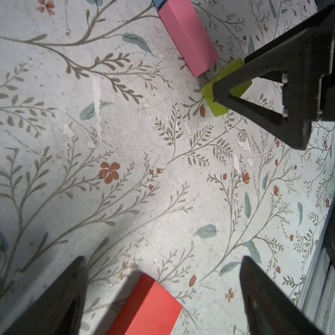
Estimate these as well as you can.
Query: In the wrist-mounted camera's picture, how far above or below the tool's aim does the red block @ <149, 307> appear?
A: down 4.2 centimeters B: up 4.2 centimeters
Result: A
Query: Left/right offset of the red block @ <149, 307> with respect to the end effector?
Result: left 0.8 centimeters
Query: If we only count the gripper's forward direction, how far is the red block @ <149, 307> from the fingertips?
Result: 0.6 centimeters
